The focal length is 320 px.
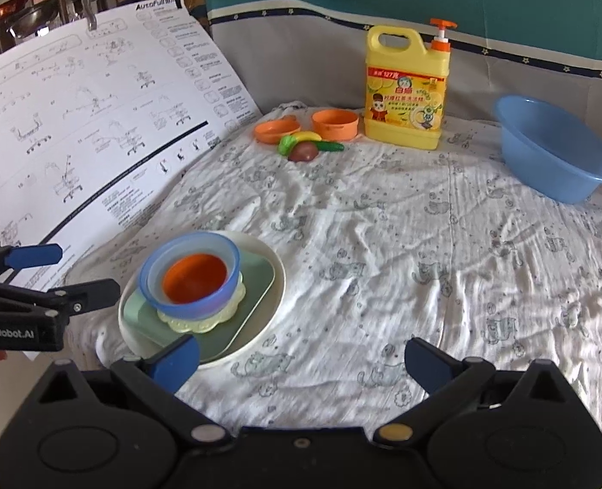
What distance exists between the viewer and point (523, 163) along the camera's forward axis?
434mm

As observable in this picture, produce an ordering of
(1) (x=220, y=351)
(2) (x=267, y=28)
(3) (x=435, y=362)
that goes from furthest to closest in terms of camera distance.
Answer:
(2) (x=267, y=28) → (1) (x=220, y=351) → (3) (x=435, y=362)

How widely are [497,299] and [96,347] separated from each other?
45.4 centimetres

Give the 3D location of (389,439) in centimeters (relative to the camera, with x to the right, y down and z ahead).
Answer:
(1.7, 3.7, 5.1)

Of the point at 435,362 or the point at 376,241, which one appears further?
the point at 376,241

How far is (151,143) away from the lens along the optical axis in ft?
1.82

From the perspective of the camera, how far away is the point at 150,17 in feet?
2.01

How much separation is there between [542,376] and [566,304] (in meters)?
0.33

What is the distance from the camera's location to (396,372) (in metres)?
0.26

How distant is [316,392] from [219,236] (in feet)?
0.60

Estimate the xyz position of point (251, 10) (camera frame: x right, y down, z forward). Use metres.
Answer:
(-0.130, -0.620, 0.668)

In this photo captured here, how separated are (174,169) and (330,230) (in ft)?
1.18

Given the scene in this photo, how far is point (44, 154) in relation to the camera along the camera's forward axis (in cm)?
40.3

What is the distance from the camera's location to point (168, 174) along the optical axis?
1.858 feet

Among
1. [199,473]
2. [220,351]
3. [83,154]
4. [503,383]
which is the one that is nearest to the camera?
[199,473]

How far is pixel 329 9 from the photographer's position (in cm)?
60.7

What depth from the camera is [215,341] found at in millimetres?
280

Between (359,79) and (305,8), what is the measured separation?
0.22m

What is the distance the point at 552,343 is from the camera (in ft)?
0.81

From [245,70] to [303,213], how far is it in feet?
1.94

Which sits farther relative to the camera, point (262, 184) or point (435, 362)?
point (262, 184)

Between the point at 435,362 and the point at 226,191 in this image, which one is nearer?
the point at 435,362

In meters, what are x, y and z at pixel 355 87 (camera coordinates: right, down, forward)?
(0.128, -0.374, 0.685)
